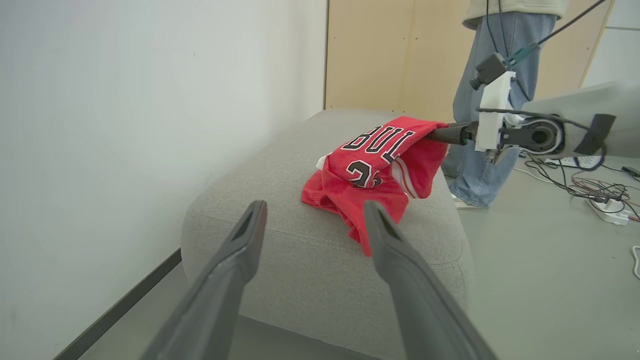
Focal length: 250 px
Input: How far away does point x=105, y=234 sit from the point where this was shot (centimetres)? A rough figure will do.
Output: Approx. 59 cm.
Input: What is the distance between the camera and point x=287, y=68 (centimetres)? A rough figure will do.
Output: Approx. 133 cm.
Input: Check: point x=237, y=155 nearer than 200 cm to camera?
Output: Yes.
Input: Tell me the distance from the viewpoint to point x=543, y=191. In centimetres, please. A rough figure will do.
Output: Approx. 137 cm.
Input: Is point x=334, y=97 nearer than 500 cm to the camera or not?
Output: Yes.
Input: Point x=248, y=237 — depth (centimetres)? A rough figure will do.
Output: Approx. 9 cm.
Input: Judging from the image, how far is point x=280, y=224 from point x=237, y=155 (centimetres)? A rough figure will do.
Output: Approx. 69 cm.
